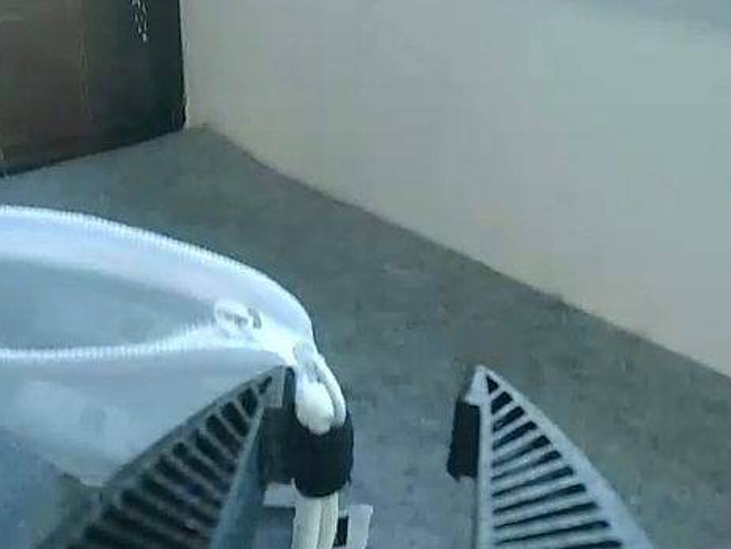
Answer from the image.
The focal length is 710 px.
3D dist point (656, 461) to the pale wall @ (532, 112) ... 9.4 in
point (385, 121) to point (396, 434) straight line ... 11.2 in
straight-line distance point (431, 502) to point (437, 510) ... 0.2 in
